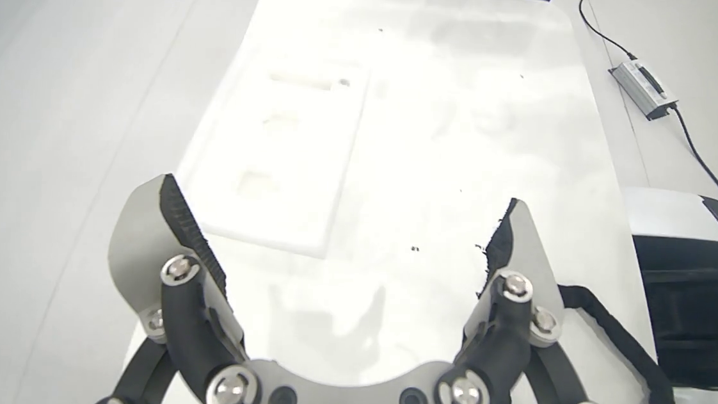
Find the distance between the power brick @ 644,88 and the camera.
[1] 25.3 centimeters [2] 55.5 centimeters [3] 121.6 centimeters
[3] 121.6 centimeters
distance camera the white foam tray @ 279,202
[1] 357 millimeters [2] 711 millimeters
[1] 357 millimeters
